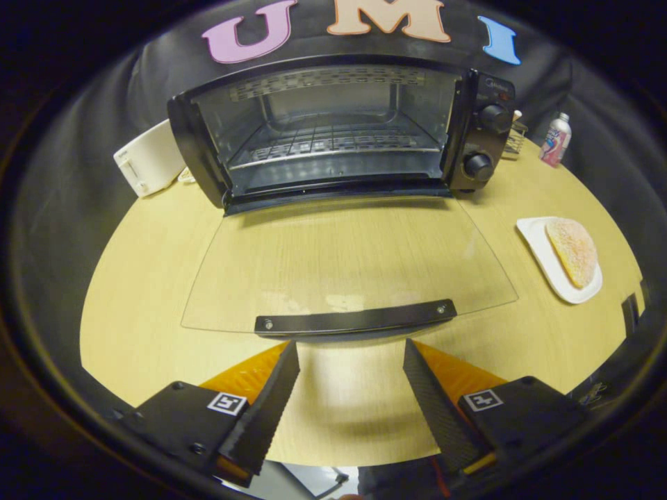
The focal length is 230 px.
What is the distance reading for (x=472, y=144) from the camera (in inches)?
7.10

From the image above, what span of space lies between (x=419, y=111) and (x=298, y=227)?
0.247 metres

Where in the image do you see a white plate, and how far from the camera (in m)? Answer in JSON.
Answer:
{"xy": [541, 243], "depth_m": 0.188}

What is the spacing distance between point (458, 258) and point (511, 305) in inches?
3.06

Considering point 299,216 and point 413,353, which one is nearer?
point 413,353

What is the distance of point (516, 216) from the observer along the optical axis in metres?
0.231

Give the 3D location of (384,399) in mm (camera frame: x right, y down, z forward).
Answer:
(35, 128, 131)

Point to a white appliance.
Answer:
[149,160]

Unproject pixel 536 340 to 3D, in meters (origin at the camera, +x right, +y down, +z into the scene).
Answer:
(0.189, 0.098, 0.133)

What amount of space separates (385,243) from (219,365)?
207mm

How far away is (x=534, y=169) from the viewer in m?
0.311

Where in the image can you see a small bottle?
[556, 139]

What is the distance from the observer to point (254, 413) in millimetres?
61

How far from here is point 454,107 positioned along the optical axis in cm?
15.5

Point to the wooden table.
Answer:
[142,305]

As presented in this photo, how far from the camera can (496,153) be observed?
18.4 cm

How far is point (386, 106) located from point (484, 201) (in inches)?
10.43

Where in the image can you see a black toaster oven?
(350, 132)

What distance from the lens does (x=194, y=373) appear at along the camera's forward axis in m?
0.152

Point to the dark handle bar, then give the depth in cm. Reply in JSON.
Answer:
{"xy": [356, 321], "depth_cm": 15.8}

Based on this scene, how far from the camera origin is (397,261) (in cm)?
20.6

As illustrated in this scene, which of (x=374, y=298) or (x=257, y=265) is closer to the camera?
(x=374, y=298)

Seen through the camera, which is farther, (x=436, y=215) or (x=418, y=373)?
(x=436, y=215)
